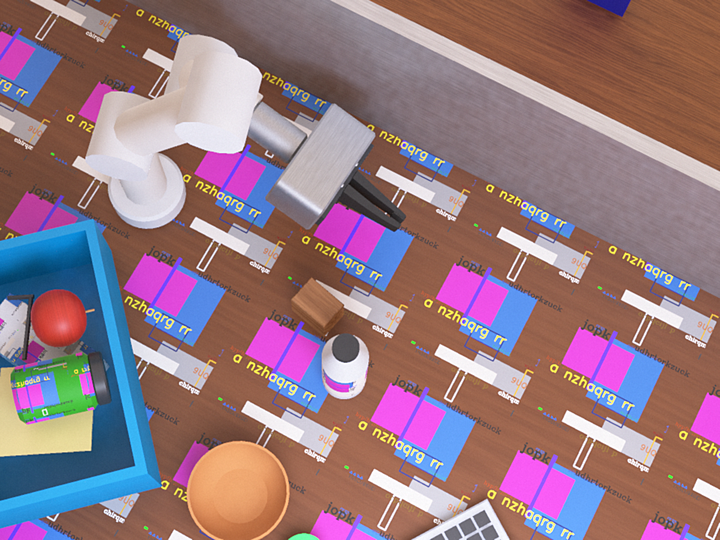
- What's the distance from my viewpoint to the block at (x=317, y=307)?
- 143 cm.
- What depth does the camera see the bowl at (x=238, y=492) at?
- 142 cm.
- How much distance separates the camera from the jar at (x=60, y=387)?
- 130 cm.
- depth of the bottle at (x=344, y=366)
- 133 cm.
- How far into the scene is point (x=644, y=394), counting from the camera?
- 147 cm.
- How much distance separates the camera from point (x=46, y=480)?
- 142 cm.
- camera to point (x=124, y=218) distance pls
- 150 cm.
